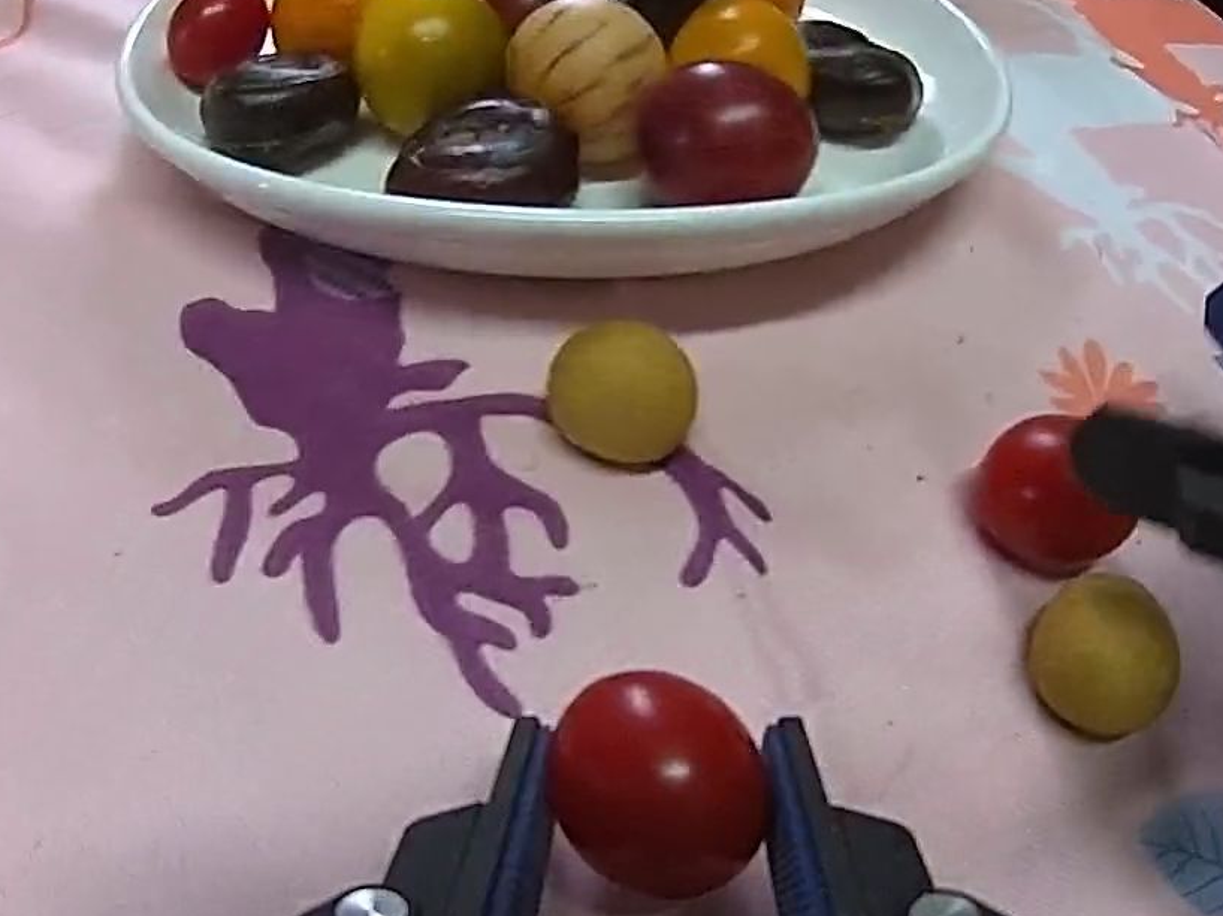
Q: Does a 0.05 metres opening suffice to grasp the red tomato near (655, 809) across its width?
A. No
B. Yes
A: B. Yes
Q: Looking at this photo, is the loose tomato near (1051, 495) or the red tomato near (655, 809) farther from where the picture was taken?
A. the red tomato
B. the loose tomato
A: B. the loose tomato
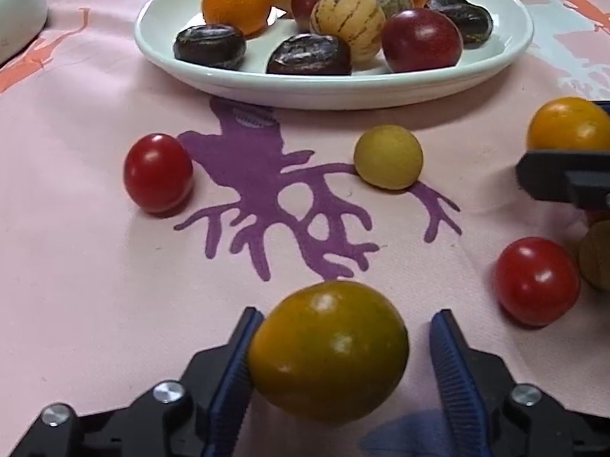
Q: Looking at this photo, is the small yellow fruit near (387, 157) or the orange fruit near (573, 126) farther from where the picture was taken?
A. the small yellow fruit
B. the orange fruit
A: A. the small yellow fruit
